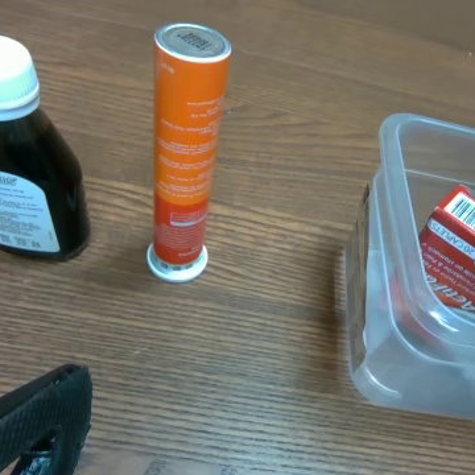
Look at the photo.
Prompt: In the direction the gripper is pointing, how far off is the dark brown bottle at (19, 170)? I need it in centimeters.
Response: 10.6cm

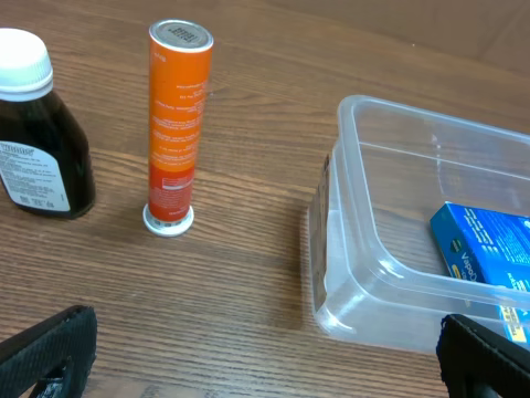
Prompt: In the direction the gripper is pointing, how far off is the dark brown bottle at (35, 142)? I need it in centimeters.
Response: 10.6cm

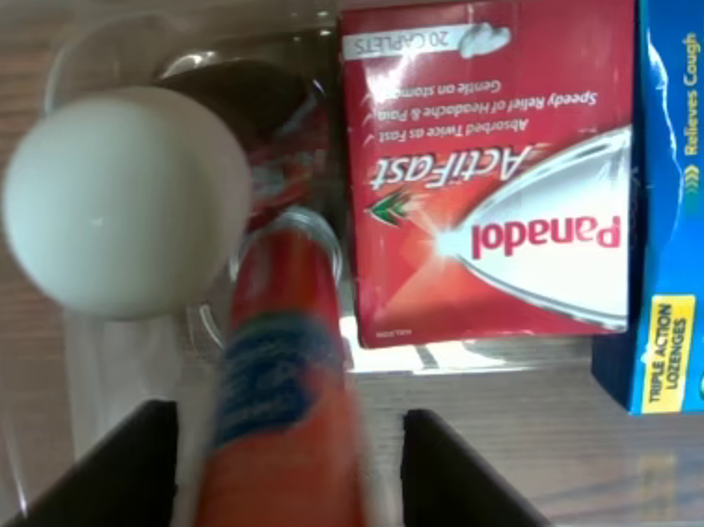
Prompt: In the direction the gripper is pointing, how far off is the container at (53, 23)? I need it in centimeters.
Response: 11.7cm

